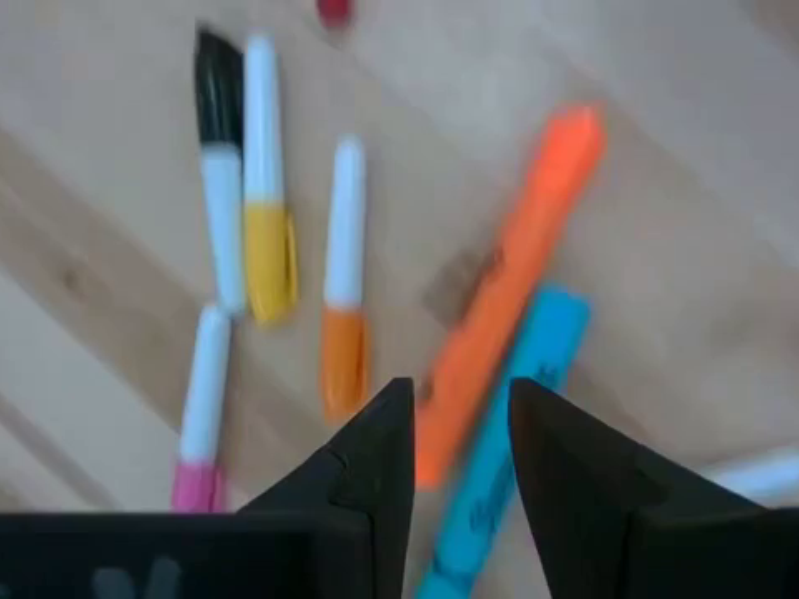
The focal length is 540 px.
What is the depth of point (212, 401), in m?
0.18
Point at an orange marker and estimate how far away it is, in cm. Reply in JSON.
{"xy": [568, 152], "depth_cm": 15.6}
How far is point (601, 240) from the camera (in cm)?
16.9
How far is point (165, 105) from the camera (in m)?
0.18
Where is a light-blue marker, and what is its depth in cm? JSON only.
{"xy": [558, 313], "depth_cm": 15.6}
